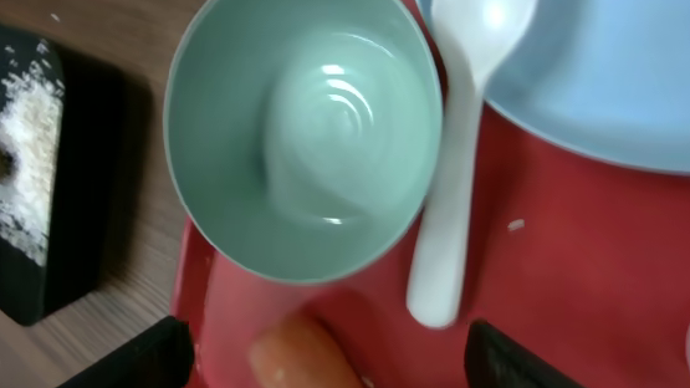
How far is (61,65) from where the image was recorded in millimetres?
208

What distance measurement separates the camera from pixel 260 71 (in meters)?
0.189

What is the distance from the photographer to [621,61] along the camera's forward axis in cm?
14.5

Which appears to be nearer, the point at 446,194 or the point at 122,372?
the point at 122,372

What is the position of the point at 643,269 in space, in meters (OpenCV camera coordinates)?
(0.109, 0.028, 0.152)

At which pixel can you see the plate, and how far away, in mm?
(627, 52), 144 mm

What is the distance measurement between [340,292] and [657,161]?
5.47 inches

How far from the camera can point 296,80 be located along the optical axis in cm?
19.3

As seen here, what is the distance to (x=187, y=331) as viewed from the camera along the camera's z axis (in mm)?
95

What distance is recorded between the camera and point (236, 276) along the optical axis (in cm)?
22.8

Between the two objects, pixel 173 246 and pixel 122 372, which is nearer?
pixel 122 372

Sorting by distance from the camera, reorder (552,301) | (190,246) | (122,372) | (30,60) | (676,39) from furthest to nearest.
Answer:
(30,60) > (190,246) > (552,301) > (676,39) > (122,372)

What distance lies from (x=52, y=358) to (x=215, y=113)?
281 mm

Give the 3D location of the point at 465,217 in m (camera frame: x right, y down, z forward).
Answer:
(0.046, 0.009, 0.156)

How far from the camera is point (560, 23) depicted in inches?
5.90

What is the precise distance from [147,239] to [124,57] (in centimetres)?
11.7

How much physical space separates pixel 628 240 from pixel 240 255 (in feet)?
0.495

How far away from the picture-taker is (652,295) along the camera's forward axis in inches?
5.99
